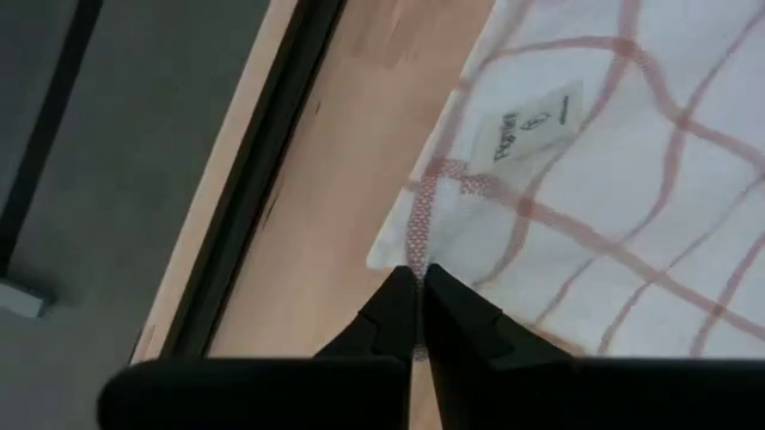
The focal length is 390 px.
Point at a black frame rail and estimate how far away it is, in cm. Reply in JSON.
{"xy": [306, 40], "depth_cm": 22.5}
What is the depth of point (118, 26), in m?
1.05
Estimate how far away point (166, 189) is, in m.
1.03
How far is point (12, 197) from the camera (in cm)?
105.9
